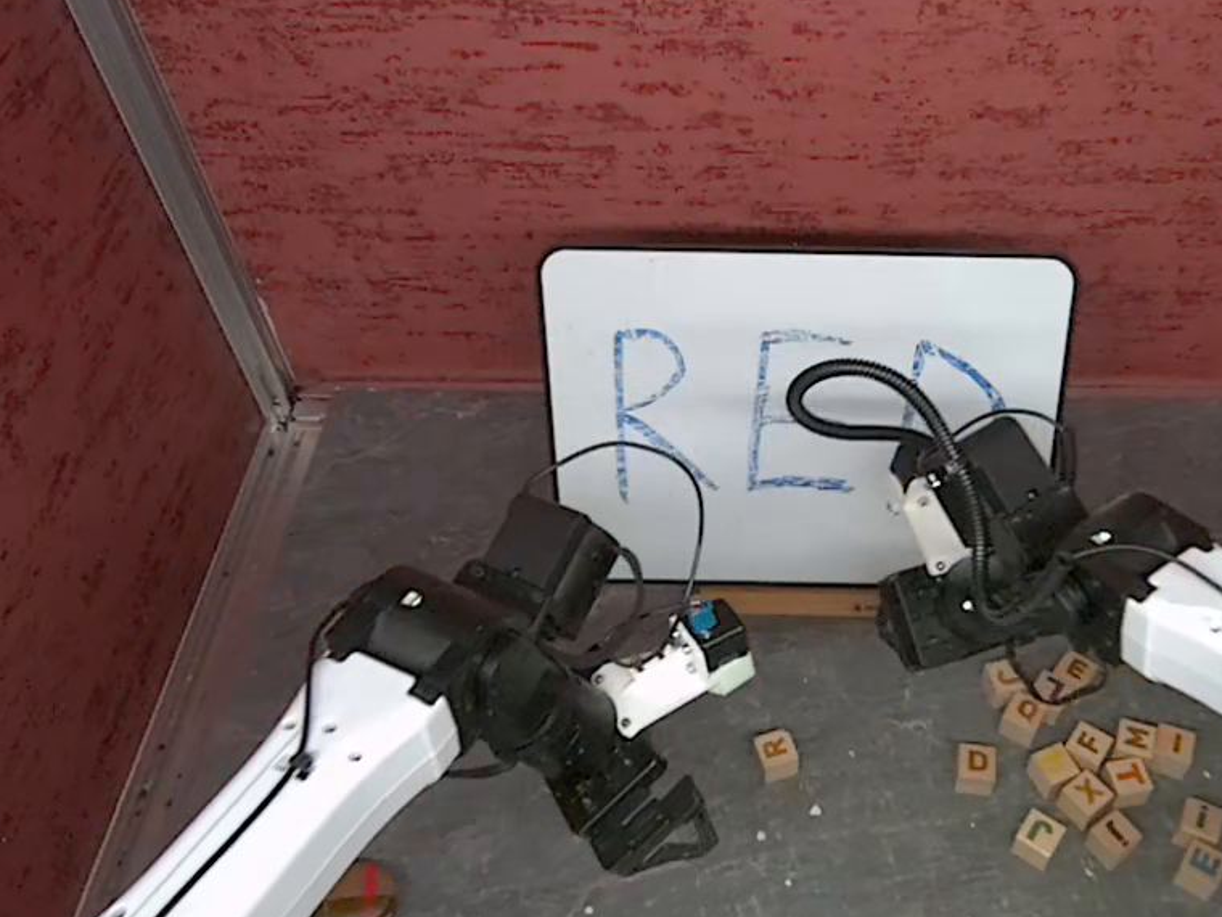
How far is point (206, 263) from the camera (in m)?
1.103
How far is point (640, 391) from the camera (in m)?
0.937
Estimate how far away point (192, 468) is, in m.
1.110
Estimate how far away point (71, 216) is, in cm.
92.0
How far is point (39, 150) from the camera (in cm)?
88.5
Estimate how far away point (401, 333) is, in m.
1.217
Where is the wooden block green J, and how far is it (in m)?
(1039, 832), 0.901 m
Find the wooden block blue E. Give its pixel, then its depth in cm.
(1200, 867), 88.6 cm
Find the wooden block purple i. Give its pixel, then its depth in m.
(1115, 835), 0.901 m
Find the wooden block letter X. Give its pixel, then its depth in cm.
(1082, 800), 91.5 cm
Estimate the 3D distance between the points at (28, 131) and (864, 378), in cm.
68.1
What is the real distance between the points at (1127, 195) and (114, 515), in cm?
94.0
